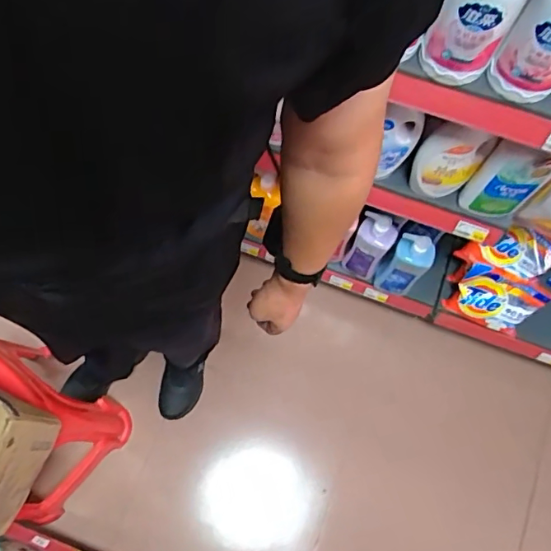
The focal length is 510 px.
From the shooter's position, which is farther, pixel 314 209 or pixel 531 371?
pixel 531 371

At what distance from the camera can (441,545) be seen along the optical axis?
1.484 metres

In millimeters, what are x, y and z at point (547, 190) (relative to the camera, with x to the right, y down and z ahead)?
(512, -157, 1023)

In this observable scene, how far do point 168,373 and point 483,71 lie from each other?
1.000m

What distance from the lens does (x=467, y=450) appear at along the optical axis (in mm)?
1590

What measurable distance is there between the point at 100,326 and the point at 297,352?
1.279 meters

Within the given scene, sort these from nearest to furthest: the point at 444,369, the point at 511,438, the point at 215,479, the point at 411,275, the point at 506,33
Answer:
the point at 506,33, the point at 411,275, the point at 215,479, the point at 511,438, the point at 444,369

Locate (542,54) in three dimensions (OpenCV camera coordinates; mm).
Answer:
(334, -275, 693)

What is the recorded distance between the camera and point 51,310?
1.677ft

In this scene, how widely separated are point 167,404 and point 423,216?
2.639 feet

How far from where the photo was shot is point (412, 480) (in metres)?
1.621

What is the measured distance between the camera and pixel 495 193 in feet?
3.182

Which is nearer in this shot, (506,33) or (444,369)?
(506,33)

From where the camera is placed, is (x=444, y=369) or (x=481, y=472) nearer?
(x=481, y=472)

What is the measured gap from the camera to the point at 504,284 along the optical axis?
1.272 m

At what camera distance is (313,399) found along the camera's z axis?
1.684 m

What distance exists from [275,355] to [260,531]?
0.546 m

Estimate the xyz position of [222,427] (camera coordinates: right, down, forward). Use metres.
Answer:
(-0.160, 0.456, 1.482)

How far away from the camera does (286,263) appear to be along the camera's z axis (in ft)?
2.030

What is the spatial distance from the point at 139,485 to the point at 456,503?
0.954 meters

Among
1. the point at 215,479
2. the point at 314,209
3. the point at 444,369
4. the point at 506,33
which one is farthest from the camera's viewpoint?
the point at 444,369

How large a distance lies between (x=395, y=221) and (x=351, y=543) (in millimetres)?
944

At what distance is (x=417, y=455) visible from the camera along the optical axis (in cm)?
165.6
